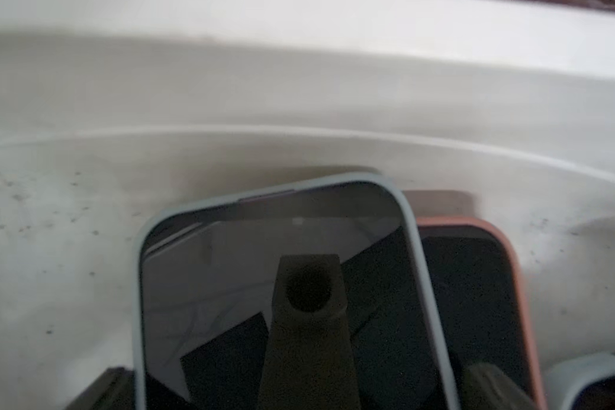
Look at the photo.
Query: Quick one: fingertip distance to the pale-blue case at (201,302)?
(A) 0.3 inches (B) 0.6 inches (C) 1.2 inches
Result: C
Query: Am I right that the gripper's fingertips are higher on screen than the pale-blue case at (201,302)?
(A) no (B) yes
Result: A
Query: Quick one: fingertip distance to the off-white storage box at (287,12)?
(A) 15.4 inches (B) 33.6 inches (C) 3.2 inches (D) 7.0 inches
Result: C
